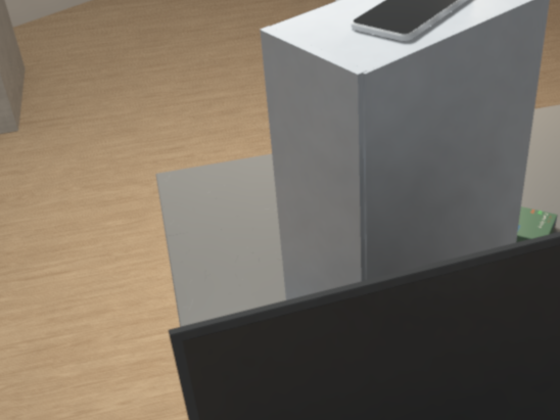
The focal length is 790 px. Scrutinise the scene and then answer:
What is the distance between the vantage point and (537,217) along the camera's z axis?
1.300m

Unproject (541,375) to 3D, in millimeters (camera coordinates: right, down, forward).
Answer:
(269, 170, 793)

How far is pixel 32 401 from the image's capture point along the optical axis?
79.96 inches

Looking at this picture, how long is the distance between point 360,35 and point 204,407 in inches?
16.56

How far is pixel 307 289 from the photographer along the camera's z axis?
1.040 meters

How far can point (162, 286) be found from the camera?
92.99 inches

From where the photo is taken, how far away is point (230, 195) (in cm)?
146.9

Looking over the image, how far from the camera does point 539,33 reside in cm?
92.7

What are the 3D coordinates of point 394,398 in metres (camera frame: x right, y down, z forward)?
(0.111, 0.181, 0.747)

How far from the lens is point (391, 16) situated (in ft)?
2.812

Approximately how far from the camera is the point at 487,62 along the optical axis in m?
0.888

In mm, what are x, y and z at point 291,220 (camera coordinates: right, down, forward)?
(15, 13, 995)

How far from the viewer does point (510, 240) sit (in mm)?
1104
